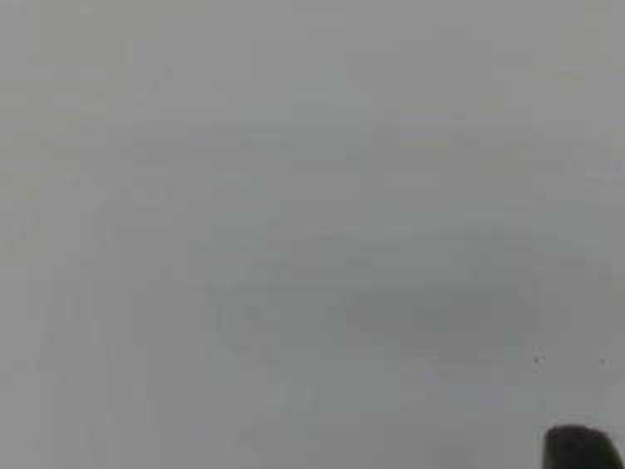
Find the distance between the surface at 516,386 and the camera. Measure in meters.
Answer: Around 0.477 m
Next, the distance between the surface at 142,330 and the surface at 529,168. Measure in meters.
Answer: Around 0.215 m
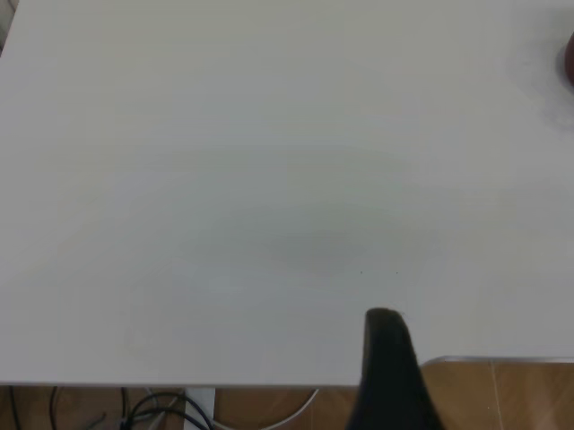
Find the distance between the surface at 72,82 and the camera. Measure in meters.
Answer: Around 0.589 m
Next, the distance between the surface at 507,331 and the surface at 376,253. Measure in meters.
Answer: Around 0.127 m
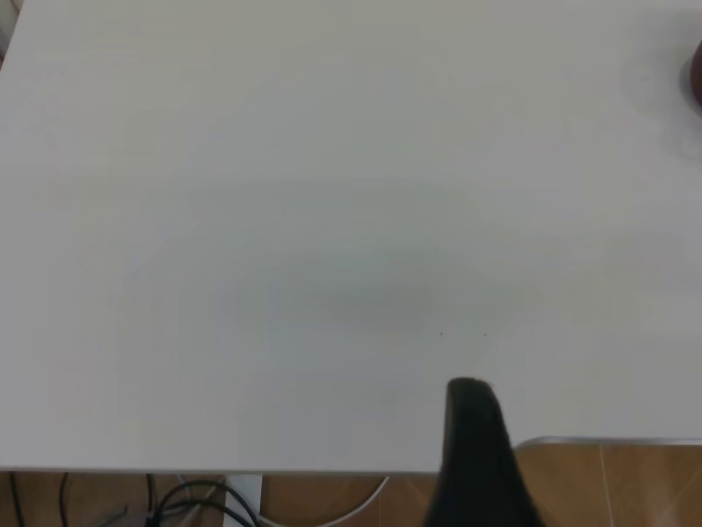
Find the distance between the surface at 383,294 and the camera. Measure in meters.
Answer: Around 0.506 m
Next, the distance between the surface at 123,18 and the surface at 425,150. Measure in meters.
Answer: Around 0.312 m
